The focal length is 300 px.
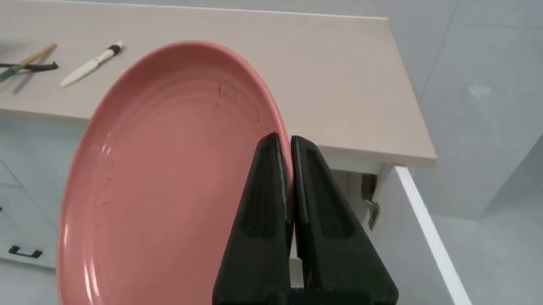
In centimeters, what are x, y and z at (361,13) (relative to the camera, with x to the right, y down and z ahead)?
(25.6, -39.6, 85.8)

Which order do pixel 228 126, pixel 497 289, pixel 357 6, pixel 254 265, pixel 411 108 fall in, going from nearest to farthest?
pixel 254 265 < pixel 228 126 < pixel 411 108 < pixel 357 6 < pixel 497 289

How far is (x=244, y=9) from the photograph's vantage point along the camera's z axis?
0.89 m

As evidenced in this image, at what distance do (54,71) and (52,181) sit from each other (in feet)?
0.79

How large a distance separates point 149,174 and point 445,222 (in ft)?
4.72

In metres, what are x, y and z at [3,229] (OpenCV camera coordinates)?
(-0.758, 0.217, 0.816)

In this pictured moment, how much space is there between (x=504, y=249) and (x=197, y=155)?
1497 millimetres

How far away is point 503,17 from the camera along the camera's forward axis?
820mm

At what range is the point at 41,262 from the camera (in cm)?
94.2

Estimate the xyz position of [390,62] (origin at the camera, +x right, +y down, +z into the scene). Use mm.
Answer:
(279, -211, 711)

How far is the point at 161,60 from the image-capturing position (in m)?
0.16

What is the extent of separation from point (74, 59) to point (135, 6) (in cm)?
33.6

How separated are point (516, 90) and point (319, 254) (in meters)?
1.17

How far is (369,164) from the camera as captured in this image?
484 millimetres

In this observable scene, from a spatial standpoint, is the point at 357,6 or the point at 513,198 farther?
the point at 513,198

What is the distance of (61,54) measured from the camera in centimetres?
71.0

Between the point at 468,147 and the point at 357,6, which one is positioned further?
the point at 468,147

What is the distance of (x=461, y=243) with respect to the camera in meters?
1.24

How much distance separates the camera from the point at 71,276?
0.572 feet

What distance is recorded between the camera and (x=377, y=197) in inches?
20.83

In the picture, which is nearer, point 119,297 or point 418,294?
point 119,297

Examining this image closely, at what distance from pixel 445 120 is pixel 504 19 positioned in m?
0.34

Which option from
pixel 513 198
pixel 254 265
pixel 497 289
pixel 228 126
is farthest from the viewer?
pixel 513 198
